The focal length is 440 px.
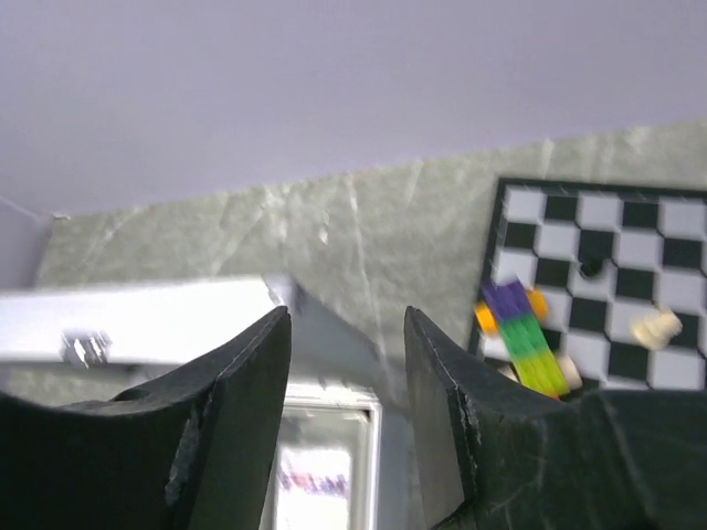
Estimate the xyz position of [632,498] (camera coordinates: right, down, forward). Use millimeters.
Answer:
(19, 16, 30)

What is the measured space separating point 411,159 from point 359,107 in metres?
0.108

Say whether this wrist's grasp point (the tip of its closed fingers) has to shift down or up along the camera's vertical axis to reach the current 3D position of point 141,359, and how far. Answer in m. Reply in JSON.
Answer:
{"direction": "down", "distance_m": 0.033}

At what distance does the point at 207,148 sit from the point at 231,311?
1.251ft

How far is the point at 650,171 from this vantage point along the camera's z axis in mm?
448

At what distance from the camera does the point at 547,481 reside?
4.2cm

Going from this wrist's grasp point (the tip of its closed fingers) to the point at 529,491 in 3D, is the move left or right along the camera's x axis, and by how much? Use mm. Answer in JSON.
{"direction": "right", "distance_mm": 24}

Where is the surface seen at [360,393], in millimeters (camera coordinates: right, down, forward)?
(-1, 105, 350)

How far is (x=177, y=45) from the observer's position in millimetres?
394

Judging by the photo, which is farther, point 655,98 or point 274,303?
point 655,98

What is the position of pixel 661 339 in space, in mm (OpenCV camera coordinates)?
(251, 64, 361)

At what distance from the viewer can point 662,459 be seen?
0.030 m

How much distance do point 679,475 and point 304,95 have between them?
46.6cm

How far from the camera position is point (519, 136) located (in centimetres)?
49.2

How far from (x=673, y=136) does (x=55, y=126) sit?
695 mm

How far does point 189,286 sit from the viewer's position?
0.237 meters

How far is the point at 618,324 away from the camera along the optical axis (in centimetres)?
39.2

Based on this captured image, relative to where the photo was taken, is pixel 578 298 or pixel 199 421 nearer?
pixel 199 421

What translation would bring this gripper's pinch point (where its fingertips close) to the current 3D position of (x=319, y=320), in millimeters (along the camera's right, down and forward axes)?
(-18, 14, 97)

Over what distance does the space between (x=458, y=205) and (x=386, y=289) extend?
0.129 meters

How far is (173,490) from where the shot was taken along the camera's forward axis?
0.208ft

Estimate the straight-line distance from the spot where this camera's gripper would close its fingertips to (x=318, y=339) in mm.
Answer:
101

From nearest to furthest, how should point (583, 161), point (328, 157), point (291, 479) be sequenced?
point (291, 479), point (583, 161), point (328, 157)

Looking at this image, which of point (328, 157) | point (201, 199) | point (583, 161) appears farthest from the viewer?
point (201, 199)

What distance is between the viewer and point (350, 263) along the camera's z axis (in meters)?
0.522

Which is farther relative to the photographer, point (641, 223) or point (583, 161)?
point (583, 161)

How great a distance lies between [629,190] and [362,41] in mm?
297
